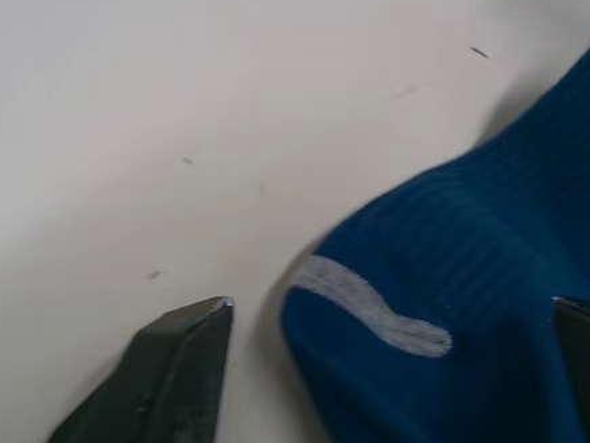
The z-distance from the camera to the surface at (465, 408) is 0.090 m.
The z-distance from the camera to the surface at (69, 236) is 0.101 m.
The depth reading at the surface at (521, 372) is 0.092 m.
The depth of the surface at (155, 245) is 0.106 m.
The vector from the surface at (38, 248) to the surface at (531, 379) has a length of 0.090 m.
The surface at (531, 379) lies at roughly 0.091 m from the camera.
